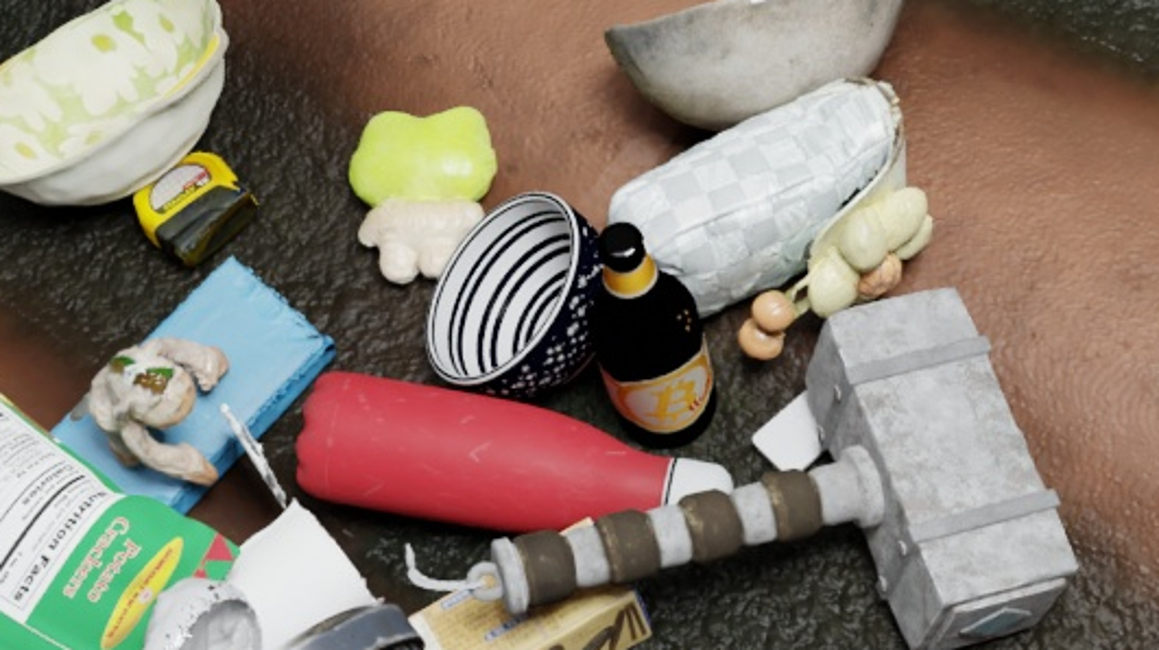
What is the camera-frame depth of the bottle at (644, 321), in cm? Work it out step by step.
Opposite edges: (622, 221), (671, 448)
Real size across the line of sight ≈ 12.3 cm
Size in pixels = √((671 − 622)² + (448 − 221)²) = 232 px
Focal length ≈ 2000 px
Distance = focal length × real size / size in pixels = 2000 × 12.3 / 232 = 106.0 cm
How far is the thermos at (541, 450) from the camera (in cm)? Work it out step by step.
Opposite edges: (302, 409), (733, 483)
Real size across the line of sight ≈ 24.2 cm
Size in pixels = √((733 − 302)² + (483 − 409)²) = 437 px
Distance = focal length × real size / size in pixels = 2000 × 24.2 / 437 = 110.8 cm
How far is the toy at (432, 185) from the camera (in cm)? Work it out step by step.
Opposite edges: (399, 111), (400, 285)
Real size across the line of sight ≈ 10.6 cm
Size in pixels = √((400 − 399)² + (285 − 111)²) = 174 px
Distance = focal length × real size / size in pixels = 2000 × 10.6 / 174 = 121.8 cm
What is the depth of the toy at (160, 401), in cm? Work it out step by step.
Opposite edges: (183, 339), (183, 482)
Real size across the line of sight ≈ 7.9 cm
Size in pixels = 482 − 339 = 143 px
Distance = focal length × real size / size in pixels = 2000 × 7.9 / 143 = 110.5 cm
